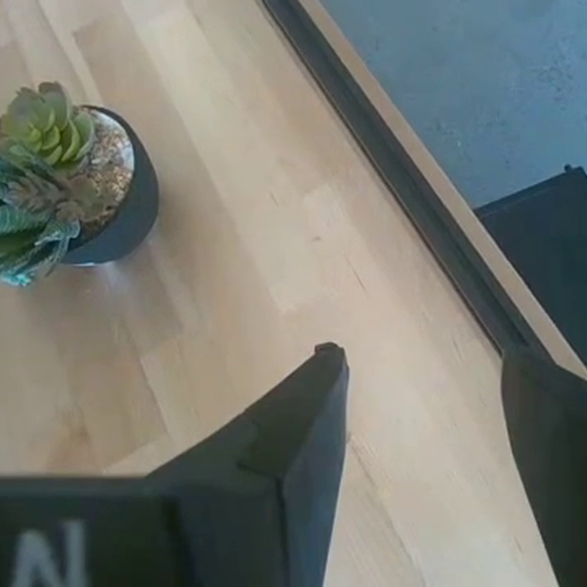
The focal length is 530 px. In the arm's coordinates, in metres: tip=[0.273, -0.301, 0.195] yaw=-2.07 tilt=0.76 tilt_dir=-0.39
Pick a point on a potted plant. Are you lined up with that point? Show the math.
Potted plant: pixel (49, 194)
Where the gripper would land, going straight down: (421, 462)
Error right in the picture ≈ -0.188 m
Error up in the picture ≈ 0.127 m
Picture right, in the arm's axes = (cos(yaw), sin(yaw)) = (cos(-2.07), sin(-2.07)) = (-0.479, -0.878)
Picture up, in the arm's axes = (-sin(yaw), cos(yaw)) = (0.878, -0.479)
Move = error right * picture right + error up * picture up = -0.188 * (-0.479, -0.878) + 0.127 * (0.878, -0.479) = (0.202, 0.104) m
Goal = tip + move = (0.273, -0.301) + (0.202, 0.104) = (0.475, -0.197) m
Length of the move = sqrt(0.202^2 + 0.104^2) = 0.227 m
Lined up (within 0.02 m)? 0.227 >= 0.02, so no
